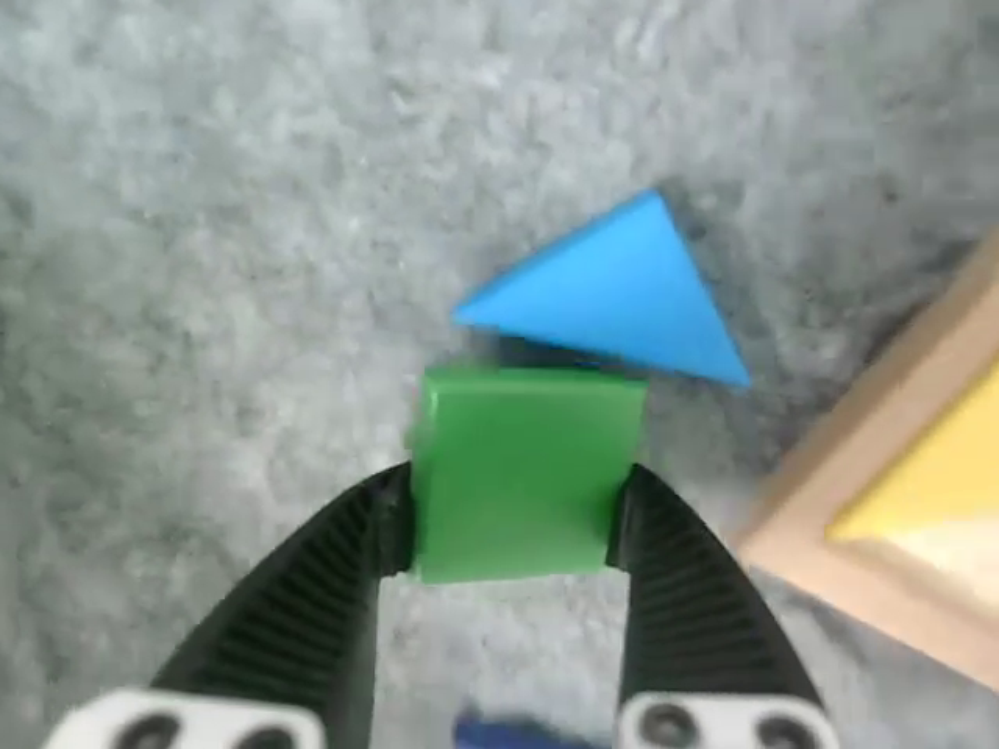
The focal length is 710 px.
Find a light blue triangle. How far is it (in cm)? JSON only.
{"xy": [615, 289], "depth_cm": 10.8}
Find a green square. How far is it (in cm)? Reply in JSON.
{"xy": [522, 451], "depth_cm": 10.9}
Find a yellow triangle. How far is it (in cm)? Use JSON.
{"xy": [945, 479], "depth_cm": 11.4}
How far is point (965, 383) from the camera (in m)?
0.109
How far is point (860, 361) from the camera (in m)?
0.116
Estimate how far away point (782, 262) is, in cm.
11.1
